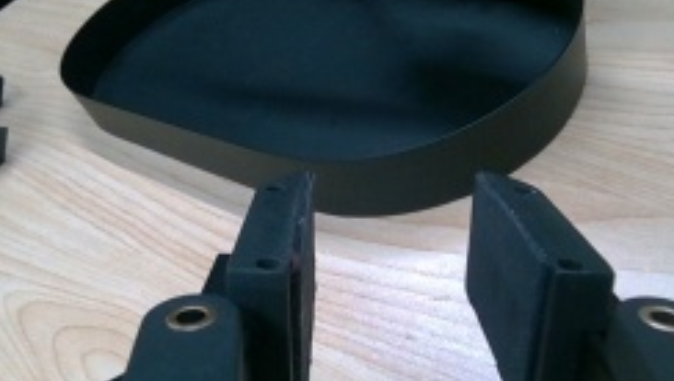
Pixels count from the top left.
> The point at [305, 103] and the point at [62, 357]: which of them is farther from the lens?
point at [305, 103]
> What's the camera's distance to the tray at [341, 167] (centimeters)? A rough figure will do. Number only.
20
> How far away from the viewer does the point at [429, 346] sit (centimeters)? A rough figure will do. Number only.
18
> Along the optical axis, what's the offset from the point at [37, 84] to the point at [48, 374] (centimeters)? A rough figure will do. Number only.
-19
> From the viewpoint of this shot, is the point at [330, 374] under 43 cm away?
Yes.
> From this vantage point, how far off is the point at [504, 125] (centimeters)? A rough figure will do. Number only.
20
